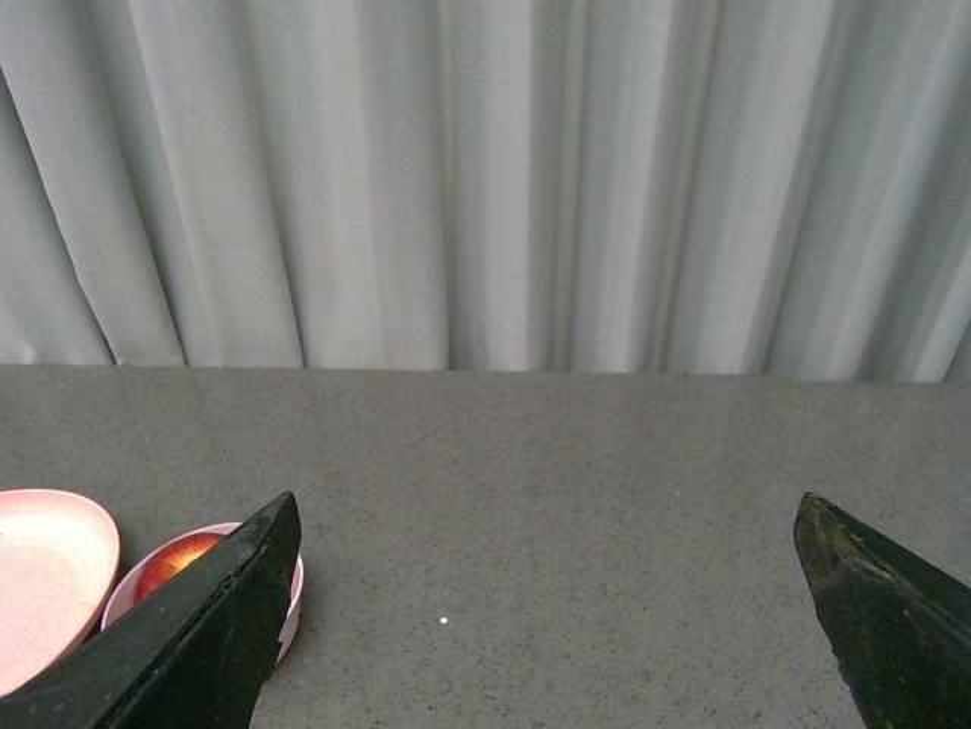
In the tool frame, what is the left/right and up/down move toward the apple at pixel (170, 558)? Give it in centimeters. Go 22.7 cm to the left and 25.0 cm down.
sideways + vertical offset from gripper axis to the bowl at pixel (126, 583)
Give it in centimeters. The sideways and vertical offset from the gripper's axis to the bowl at pixel (126, 583) is 24.5 cm to the left and 24.8 cm down.
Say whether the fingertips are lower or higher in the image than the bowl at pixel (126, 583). The fingertips are higher in the image.
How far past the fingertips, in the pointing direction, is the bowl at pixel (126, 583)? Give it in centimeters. 19.4 cm.
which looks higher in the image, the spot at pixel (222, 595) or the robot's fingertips In the image, the robot's fingertips appear higher than the spot at pixel (222, 595).
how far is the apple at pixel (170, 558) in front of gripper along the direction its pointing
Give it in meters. 0.218 m along the approach axis.
